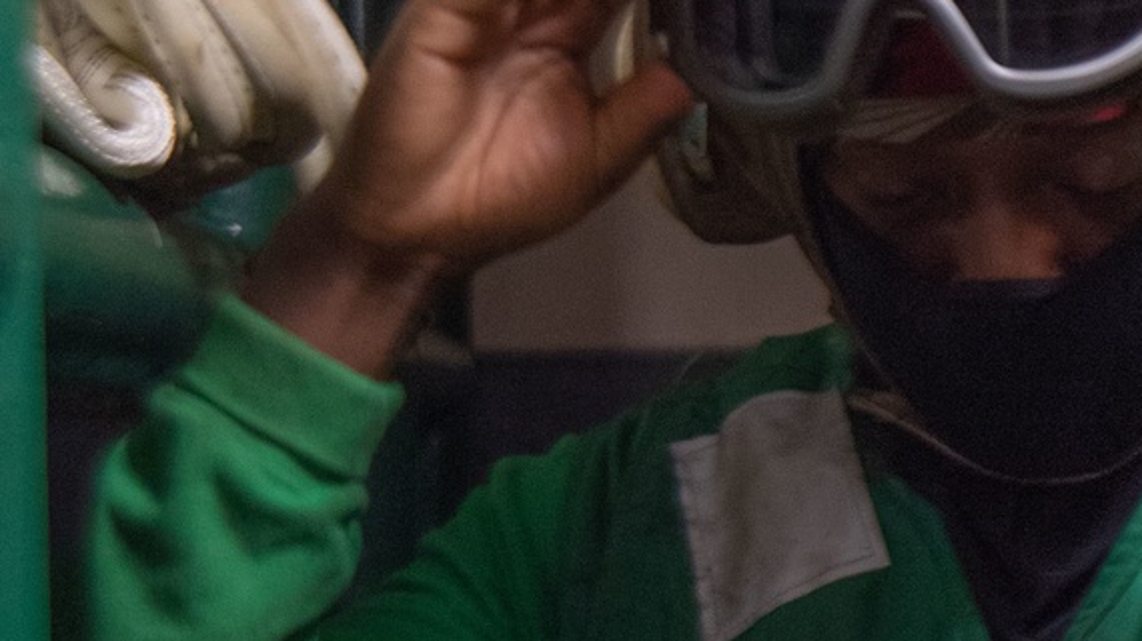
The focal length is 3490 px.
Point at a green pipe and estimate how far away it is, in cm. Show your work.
Location: (115, 283)
Endpoints: (47, 145), (155, 377)
Size in the image = sqrt((155 - 47)^2 + (377 - 145)^2) = 256 px
Actual size ≈ 7.9 cm
Depth = focal length * actual size / size in the image = 3490 * 7.9 / 256 = 107.7 cm
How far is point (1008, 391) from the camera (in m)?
1.234
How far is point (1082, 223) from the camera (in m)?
1.247
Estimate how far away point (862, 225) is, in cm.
126.9
